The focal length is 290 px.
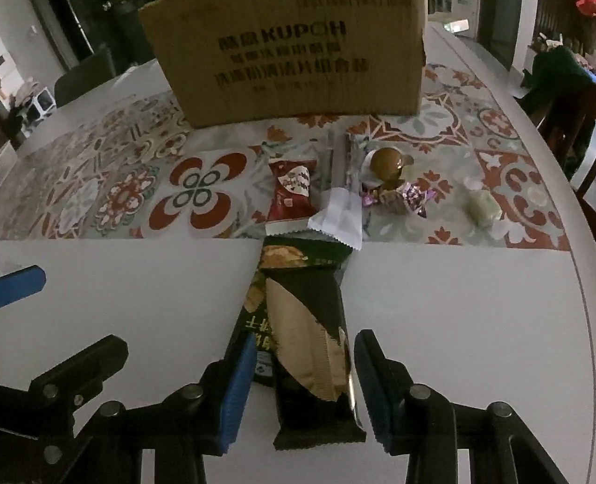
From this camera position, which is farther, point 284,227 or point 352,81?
point 352,81

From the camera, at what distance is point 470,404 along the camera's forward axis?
0.352 feet

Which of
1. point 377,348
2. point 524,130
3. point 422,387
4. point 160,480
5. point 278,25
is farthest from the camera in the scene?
point 524,130

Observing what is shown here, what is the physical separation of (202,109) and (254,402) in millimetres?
260

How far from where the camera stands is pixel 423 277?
150 millimetres

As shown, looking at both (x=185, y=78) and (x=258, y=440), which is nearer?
(x=258, y=440)

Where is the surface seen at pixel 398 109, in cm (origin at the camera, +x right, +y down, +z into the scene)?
(8.9, -12.0, 22.8)

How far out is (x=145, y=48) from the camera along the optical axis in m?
1.304

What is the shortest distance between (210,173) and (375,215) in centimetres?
14.2

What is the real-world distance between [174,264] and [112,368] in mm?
97

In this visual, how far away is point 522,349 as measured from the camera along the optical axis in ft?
0.374

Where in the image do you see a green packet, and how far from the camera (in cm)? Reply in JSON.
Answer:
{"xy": [254, 312], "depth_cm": 14.3}

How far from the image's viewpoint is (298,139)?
23.6cm

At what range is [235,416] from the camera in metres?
0.075

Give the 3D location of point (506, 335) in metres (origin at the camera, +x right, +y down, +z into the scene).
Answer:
(0.114, 0.049, 0.121)

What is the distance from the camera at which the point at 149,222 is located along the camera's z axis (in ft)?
0.708

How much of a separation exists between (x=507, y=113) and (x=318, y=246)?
0.259 m

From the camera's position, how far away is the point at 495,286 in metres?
0.137
